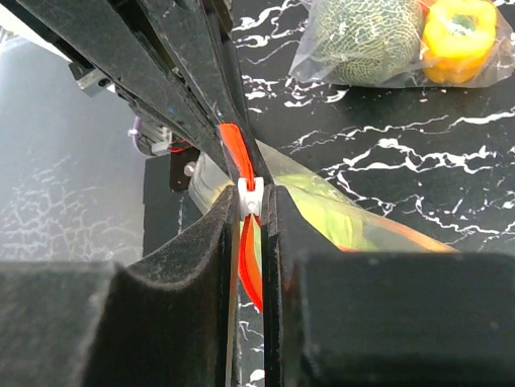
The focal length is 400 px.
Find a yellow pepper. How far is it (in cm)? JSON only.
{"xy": [459, 34], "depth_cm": 37.1}
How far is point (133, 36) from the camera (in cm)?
12.9
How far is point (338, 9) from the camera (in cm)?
38.9
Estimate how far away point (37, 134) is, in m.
0.655
